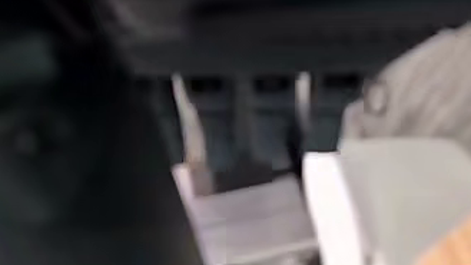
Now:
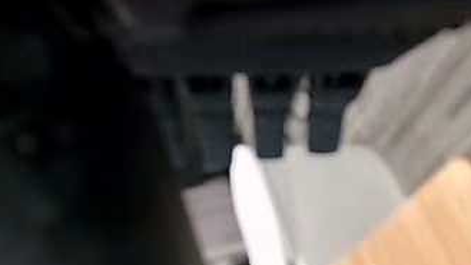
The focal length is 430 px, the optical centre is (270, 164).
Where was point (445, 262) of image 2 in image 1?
out of view
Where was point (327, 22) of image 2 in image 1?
on the gripper
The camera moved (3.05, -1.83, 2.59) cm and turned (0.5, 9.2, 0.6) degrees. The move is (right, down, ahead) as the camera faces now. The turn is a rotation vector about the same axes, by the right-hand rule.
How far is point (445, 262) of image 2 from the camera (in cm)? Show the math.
Match in image 1: out of view, so can't triangulate
Depth ≈ 46.6 cm
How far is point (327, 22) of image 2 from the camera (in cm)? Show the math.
Match in image 1: it moves with the camera, so can't triangulate
Depth ≈ 6.9 cm
